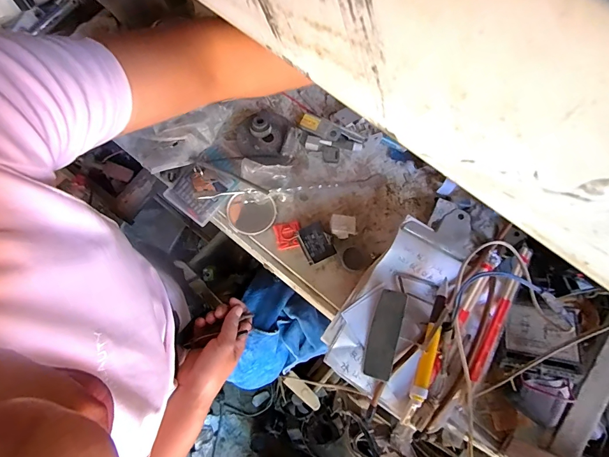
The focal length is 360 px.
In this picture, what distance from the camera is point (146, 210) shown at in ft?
4.044

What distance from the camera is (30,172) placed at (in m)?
0.198

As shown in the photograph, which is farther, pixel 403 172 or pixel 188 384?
pixel 403 172

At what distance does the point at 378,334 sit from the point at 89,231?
0.284 metres

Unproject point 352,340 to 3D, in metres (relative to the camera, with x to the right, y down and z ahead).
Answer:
(0.048, 0.115, 0.372)

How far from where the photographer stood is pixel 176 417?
41.1cm

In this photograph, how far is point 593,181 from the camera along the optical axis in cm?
6.9

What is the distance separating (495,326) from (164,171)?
42.0 centimetres

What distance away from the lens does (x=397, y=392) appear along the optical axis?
0.369m

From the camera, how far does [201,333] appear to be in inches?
19.00

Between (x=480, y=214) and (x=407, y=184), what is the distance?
97mm

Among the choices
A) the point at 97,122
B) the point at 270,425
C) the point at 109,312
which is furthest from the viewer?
the point at 270,425

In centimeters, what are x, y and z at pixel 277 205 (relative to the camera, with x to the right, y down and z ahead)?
(-3.8, -3.0, 47.5)

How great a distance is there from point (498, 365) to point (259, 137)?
39.3 centimetres

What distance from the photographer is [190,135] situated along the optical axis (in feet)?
1.475

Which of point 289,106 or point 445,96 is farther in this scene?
point 289,106

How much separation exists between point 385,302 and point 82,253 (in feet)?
0.930

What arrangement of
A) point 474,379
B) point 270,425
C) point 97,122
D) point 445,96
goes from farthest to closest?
point 270,425 > point 474,379 > point 97,122 > point 445,96

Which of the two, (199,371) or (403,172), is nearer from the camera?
(199,371)

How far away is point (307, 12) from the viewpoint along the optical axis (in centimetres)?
7.9

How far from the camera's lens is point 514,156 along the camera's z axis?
7.6 cm

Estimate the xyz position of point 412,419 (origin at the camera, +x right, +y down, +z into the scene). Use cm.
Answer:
(10.5, 18.7, 36.0)

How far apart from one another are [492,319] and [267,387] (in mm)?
1086
